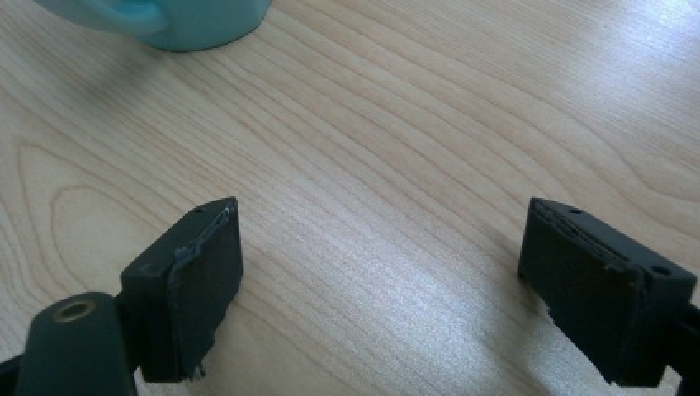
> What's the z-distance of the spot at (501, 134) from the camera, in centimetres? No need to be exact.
The spot at (501, 134) sits about 13 centimetres away.
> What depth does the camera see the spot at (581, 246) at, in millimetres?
About 68 millimetres from the camera.
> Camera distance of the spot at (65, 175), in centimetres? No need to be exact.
The camera is 12 centimetres from the spot at (65, 175).
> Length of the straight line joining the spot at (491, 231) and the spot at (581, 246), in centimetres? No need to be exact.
My estimate is 4 centimetres.
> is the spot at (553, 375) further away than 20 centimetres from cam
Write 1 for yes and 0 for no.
0
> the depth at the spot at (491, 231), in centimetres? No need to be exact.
I'd estimate 11 centimetres.
